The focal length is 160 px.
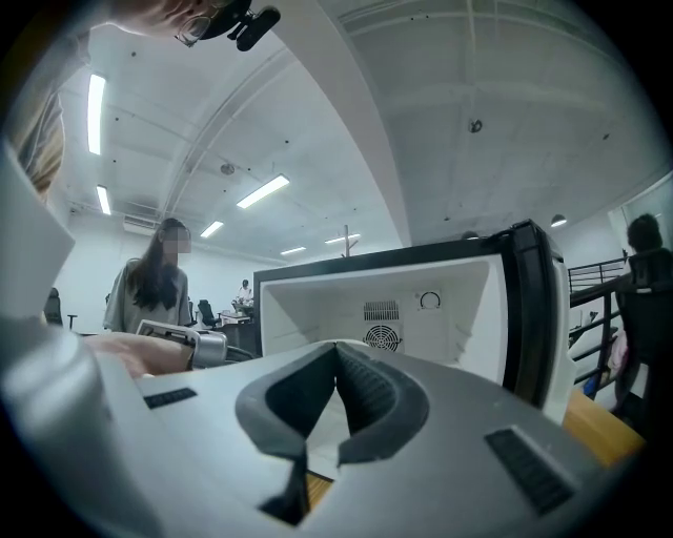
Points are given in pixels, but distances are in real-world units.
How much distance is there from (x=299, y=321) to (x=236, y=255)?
5934mm

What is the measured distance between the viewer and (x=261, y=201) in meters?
3.551

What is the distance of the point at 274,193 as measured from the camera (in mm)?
3363

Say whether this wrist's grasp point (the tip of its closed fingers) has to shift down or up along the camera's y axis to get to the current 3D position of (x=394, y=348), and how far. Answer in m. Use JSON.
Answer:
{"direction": "down", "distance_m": 0.141}

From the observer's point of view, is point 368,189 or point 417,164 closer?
point 417,164

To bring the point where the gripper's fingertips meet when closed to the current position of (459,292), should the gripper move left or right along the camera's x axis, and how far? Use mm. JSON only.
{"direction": "right", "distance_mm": 245}

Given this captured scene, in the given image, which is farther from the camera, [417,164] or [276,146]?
[417,164]

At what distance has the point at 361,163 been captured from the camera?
8.826 ft

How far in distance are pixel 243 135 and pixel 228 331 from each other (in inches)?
104.55

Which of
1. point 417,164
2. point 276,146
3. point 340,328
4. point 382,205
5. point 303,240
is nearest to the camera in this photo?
point 340,328

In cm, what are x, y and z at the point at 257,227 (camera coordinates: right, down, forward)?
(-260.2, -128.2, 478.6)

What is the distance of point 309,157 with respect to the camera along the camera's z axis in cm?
246.7

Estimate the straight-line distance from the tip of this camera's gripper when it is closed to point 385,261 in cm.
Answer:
12.3

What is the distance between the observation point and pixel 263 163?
2444 mm

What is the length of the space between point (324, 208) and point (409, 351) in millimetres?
4328

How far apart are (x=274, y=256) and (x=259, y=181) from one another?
3585 mm

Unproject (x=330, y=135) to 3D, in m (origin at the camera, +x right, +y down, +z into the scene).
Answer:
(-0.098, -2.047, 2.051)

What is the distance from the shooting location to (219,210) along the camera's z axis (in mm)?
3569

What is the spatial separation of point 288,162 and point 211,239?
379.0 centimetres

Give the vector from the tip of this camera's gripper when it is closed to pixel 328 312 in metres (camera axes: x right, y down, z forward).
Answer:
(-0.017, 0.077, 0.334)

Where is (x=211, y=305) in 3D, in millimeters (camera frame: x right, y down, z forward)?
(-3946, 1216, 4189)

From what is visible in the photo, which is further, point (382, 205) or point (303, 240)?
point (303, 240)

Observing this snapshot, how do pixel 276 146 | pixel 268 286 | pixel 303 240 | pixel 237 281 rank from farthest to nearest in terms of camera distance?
pixel 303 240, pixel 237 281, pixel 276 146, pixel 268 286

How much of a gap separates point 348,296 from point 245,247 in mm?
5872

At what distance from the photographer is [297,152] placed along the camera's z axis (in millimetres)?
2340

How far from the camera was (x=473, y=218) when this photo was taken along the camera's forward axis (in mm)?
3797

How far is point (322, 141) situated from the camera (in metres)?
2.162
